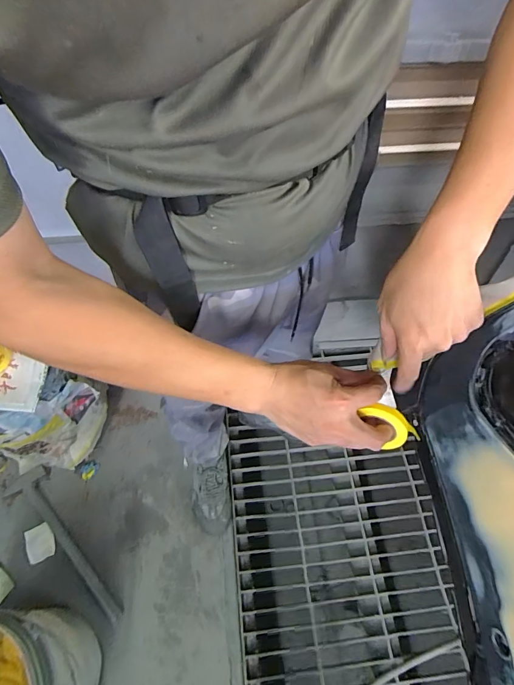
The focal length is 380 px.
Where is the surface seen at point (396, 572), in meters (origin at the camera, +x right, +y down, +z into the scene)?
(0.374, 0.617, 1.014)

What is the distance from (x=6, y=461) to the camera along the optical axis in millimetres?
1061

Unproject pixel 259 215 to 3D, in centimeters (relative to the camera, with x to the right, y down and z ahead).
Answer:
(0.2, -10.7, 31.9)

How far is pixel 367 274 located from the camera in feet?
2.95

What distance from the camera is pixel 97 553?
0.95 meters

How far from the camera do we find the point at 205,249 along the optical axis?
347mm

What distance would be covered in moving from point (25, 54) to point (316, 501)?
1.37m

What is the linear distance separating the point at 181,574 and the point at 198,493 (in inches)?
7.46

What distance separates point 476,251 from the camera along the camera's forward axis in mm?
331

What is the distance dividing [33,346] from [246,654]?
3.097 feet

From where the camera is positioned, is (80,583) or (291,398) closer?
(291,398)

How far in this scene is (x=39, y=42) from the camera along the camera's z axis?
0.523ft

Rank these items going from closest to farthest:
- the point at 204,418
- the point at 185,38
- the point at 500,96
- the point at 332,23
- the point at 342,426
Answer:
the point at 185,38, the point at 332,23, the point at 500,96, the point at 342,426, the point at 204,418

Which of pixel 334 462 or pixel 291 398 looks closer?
pixel 291 398

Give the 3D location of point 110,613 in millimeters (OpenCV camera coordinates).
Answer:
(-343, 634, 883)

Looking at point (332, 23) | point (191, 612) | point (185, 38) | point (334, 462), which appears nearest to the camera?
point (185, 38)

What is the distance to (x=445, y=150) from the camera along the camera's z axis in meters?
0.63

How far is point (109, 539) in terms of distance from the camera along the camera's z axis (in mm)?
968

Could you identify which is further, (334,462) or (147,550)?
(334,462)

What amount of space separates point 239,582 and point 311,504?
17.04 inches

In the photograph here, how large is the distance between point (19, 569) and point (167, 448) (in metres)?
0.44

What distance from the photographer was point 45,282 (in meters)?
0.27

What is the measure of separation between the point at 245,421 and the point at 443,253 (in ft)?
2.99
